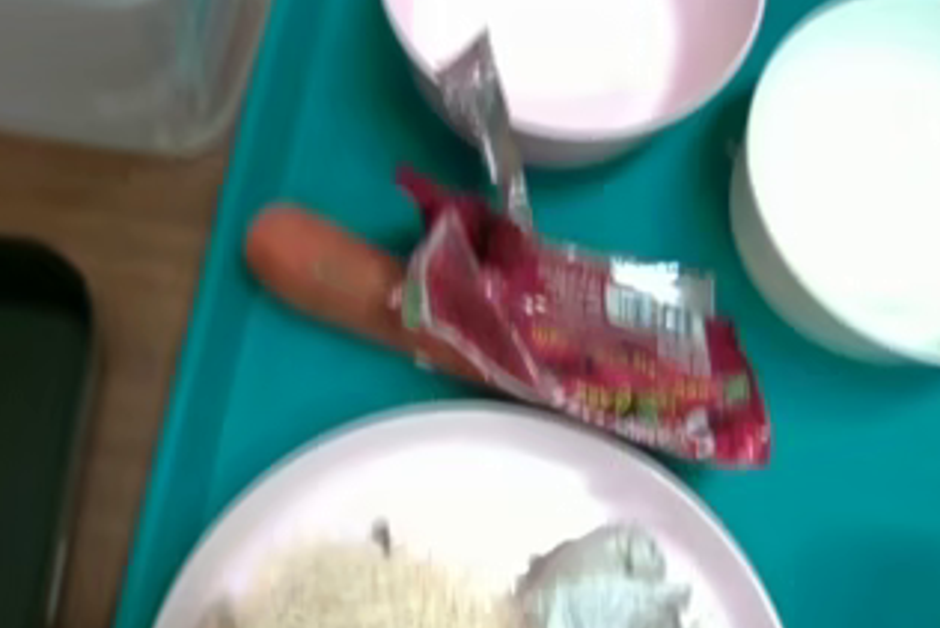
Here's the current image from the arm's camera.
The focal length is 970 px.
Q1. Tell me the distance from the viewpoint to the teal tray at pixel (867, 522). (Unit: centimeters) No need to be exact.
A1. I'd say 31 centimeters.

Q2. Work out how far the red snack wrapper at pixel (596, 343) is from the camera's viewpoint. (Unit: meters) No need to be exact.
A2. It's roughly 0.28 meters from the lens.

